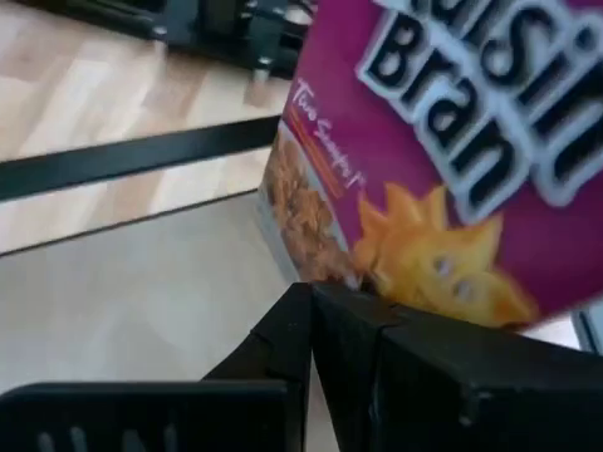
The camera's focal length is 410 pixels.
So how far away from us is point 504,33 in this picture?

66 millimeters

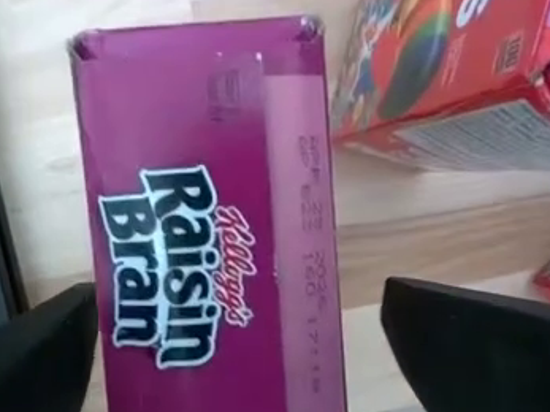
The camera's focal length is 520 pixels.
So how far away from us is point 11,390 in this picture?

65 millimeters

